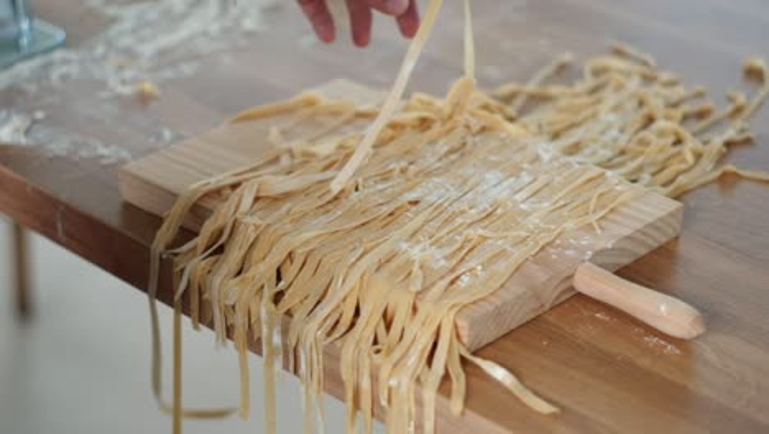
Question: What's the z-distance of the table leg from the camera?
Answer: It's about 12.5 ft away.

